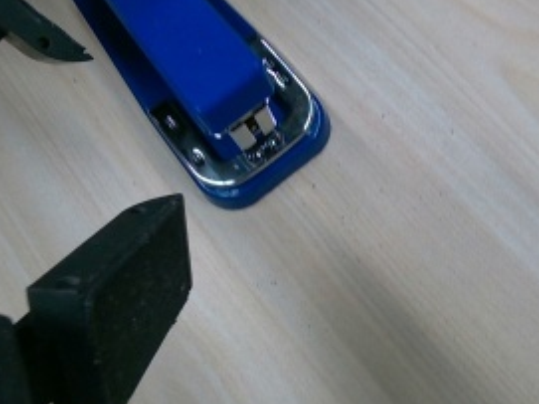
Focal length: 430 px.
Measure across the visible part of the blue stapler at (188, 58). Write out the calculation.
True size ≈ 5.3 cm
Edge pixels: (137, 97), (242, 18)
Size in pixels = √((242 - 137)² + (97 - 18)²) = 131 px
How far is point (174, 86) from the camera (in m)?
0.118
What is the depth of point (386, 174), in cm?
16.9
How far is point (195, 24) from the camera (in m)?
0.122
